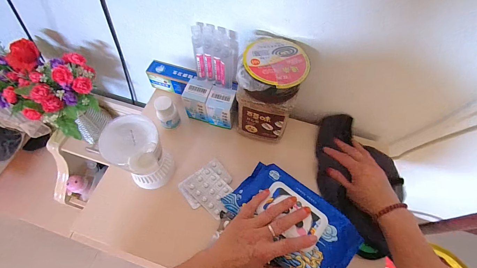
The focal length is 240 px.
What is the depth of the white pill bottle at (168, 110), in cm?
45.0
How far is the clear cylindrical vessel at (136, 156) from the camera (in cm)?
37.9
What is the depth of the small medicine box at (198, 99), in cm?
46.5
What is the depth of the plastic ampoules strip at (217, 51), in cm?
42.1
